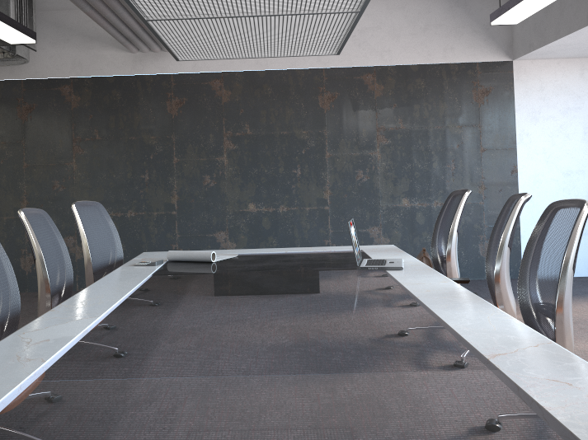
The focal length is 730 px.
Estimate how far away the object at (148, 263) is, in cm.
478.6
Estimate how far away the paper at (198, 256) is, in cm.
505.2
